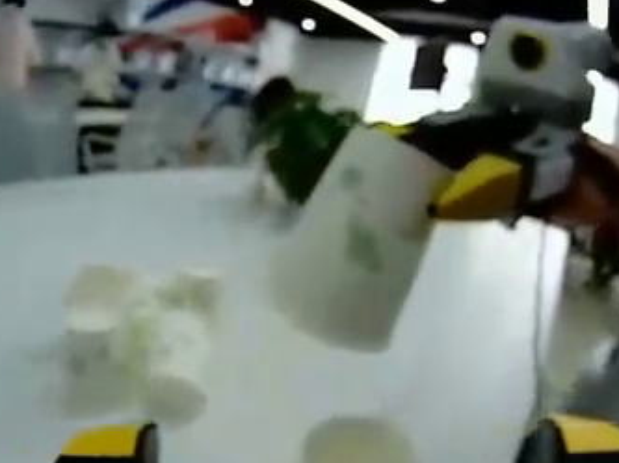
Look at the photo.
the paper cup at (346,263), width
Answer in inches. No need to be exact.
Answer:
Somewhere near 2 inches.
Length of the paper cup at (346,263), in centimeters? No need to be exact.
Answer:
Roughly 9 centimeters.
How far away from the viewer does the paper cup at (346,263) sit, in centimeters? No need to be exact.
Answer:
It's roughly 16 centimeters from the lens.
